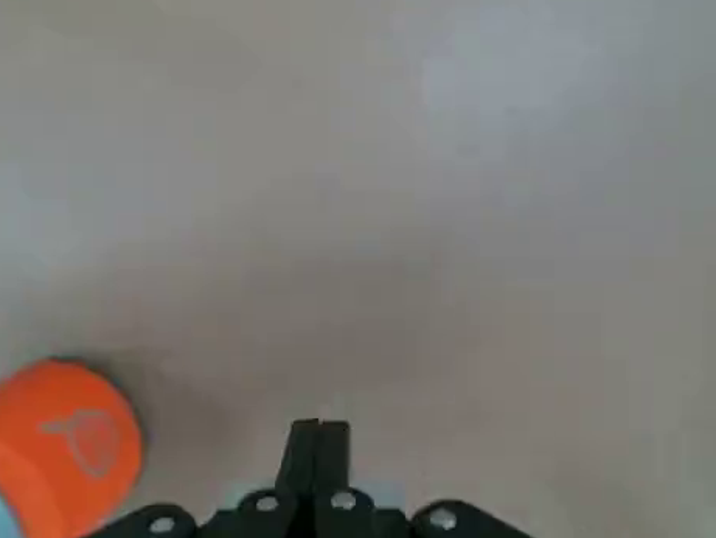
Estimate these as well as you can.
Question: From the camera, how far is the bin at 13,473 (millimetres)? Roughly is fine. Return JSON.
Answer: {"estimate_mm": 485}

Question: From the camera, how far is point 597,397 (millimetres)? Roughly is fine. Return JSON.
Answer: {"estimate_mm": 631}

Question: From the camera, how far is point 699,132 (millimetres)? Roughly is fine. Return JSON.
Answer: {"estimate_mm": 575}

